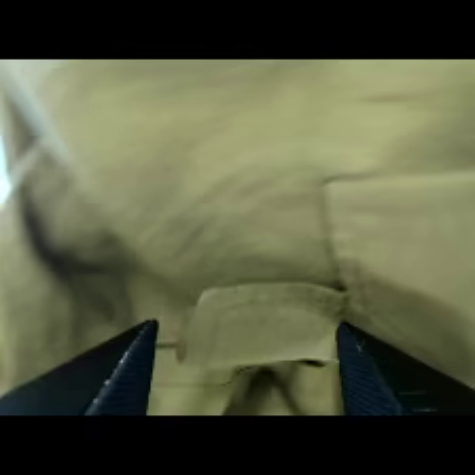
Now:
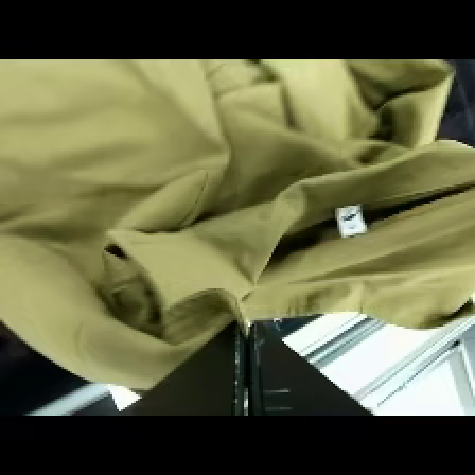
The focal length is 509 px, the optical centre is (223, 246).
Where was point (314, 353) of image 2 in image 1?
out of view
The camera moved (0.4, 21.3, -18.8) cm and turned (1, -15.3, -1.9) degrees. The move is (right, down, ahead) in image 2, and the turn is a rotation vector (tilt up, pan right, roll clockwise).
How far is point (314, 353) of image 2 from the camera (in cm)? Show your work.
In image 1: out of view, so can't triangulate
Depth: about 46.1 cm
